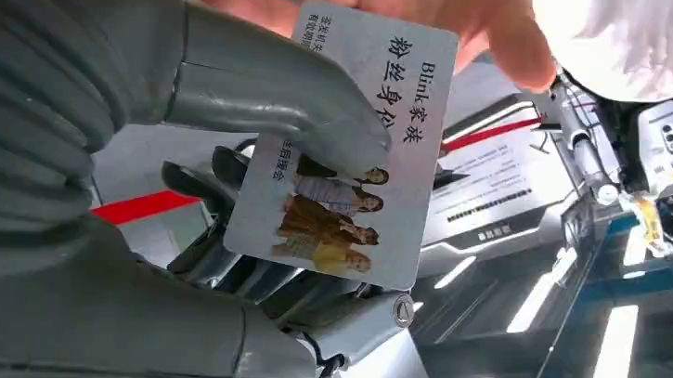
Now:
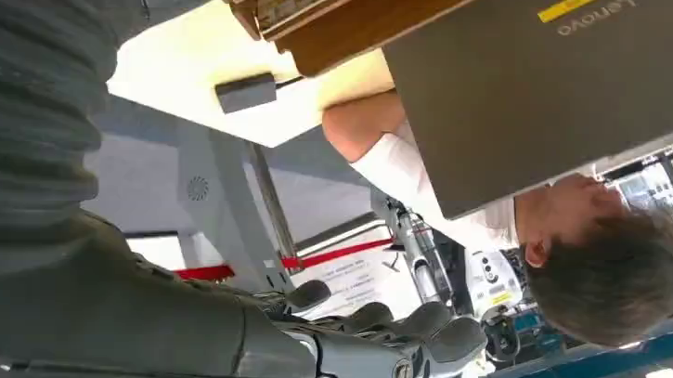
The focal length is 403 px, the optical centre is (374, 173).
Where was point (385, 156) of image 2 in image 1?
out of view
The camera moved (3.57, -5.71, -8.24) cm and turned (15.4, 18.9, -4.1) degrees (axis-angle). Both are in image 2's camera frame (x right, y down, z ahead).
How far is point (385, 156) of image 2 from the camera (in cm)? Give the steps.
Same point in image 1: out of view, so can't triangulate
Estimated depth ≈ 64.7 cm
